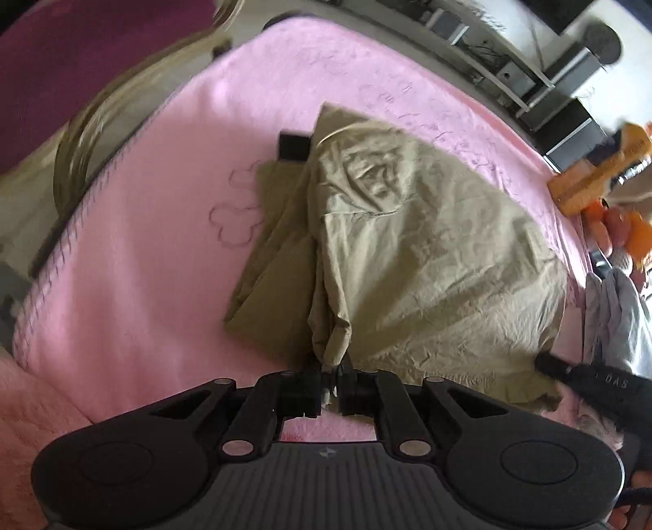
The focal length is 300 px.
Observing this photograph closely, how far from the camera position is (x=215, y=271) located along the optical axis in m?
0.17

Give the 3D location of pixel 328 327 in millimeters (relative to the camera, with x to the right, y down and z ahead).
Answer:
(0, 20, 150)

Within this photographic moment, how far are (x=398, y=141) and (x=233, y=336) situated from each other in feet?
0.56

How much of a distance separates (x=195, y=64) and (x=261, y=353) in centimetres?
30.4

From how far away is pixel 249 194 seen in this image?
0.633ft

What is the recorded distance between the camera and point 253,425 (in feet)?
0.22

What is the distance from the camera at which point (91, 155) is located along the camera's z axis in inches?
6.49

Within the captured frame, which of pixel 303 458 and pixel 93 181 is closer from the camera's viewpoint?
pixel 303 458

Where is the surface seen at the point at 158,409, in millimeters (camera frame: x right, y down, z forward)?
(-48, 35, 70)

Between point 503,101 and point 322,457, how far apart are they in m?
2.60

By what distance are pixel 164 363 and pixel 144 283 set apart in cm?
4.5

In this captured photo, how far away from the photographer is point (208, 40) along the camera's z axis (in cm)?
23.1

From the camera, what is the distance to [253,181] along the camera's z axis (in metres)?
0.20

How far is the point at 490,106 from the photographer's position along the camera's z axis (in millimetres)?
1603

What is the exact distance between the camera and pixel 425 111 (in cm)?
34.3

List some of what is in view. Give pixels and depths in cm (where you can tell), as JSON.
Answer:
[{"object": "crumpled khaki garment", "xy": [419, 253], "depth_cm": 16.9}, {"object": "pink blanket", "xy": [155, 253], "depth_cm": 15.4}, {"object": "orange bottle", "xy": [590, 175]}]

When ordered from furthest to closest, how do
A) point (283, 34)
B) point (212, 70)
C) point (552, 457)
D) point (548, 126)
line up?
point (548, 126)
point (283, 34)
point (212, 70)
point (552, 457)

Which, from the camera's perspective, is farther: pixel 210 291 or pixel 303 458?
pixel 210 291
